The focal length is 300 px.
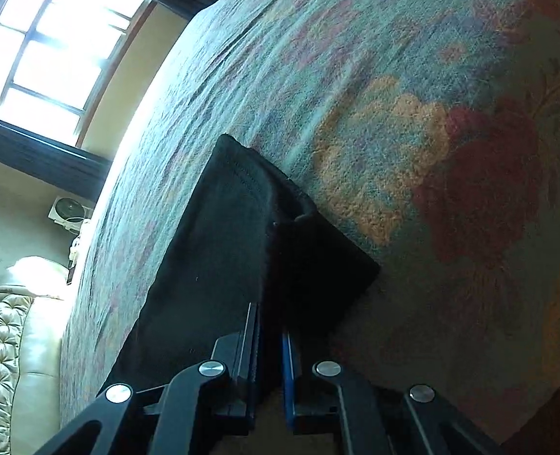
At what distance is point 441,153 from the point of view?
98 millimetres

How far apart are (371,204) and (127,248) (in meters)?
0.372

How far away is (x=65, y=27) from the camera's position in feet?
5.500

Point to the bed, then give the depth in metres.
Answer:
[440, 115], 0.102 metres

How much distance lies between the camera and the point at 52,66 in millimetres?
1836

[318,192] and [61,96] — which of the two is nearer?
[318,192]

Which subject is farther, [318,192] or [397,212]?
[318,192]

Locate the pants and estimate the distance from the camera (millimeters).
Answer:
(222, 250), 186 millimeters

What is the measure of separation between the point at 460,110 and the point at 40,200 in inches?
125.52

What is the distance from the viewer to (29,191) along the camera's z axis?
2122 mm

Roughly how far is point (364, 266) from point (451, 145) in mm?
57

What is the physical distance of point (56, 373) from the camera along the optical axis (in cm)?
104.4

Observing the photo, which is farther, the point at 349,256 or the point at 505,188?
the point at 349,256

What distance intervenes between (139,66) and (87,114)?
0.634m

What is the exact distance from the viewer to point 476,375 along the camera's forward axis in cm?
6.8

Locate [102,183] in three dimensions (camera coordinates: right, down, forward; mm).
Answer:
(-1624, -416, 2395)

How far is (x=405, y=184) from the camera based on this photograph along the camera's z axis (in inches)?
4.22

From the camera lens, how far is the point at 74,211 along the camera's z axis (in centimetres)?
218.8

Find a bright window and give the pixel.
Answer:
(42, 47)

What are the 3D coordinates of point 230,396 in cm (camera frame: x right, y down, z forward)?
(-1.3, 4.4, 6.9)
